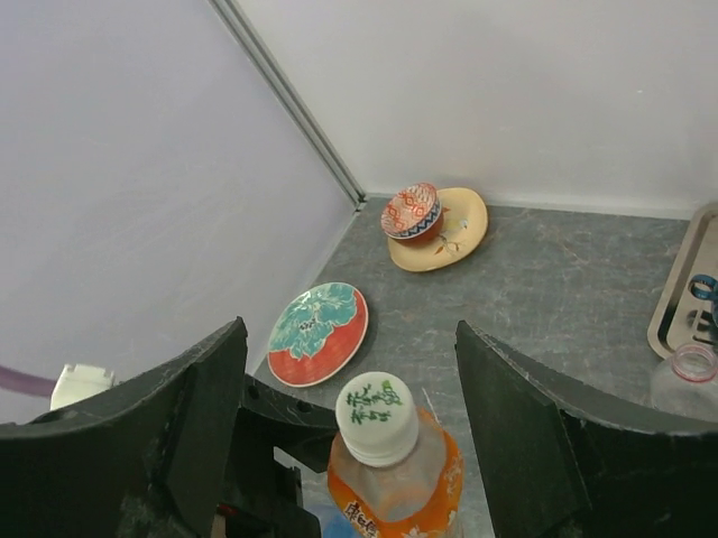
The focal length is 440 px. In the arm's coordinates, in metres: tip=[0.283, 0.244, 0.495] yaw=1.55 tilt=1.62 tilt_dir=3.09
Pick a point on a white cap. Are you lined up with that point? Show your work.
White cap: at (377, 417)
Going straight down, the gripper lands at: (398, 380)
Gap right in the picture ≈ -0.011 m
Gap up in the picture ≈ -0.012 m
Picture right, in the arm's axes = (cos(yaw), sin(yaw)) = (cos(1.55), sin(1.55)) = (0.021, 1.000)
Picture up, in the arm's axes = (-sin(yaw), cos(yaw)) = (-1.000, 0.021)
Move = gap right × picture right + gap up × picture up = -0.011 × (0.021, 1.000) + (-0.012) × (-1.000, 0.021) = (0.012, -0.011) m
Target = tip + move = (0.283, 0.244) + (0.012, -0.011) = (0.295, 0.233) m
Distance to move = √(0.012² + (-0.011)²) = 0.016 m
Lined up (within 0.02 m)? 0.016 < 0.02, so yes
